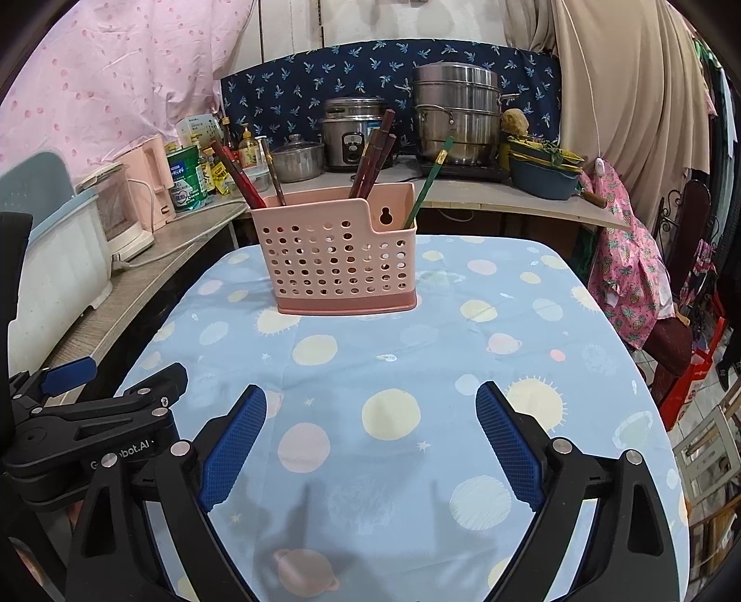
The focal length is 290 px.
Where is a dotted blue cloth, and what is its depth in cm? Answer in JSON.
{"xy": [371, 490], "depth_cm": 19.2}
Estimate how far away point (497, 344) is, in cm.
29.6
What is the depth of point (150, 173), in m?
0.498
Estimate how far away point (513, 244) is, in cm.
48.9
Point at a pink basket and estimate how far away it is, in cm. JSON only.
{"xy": [338, 255], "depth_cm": 31.2}
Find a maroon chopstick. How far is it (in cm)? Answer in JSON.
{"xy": [369, 182], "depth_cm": 26.3}
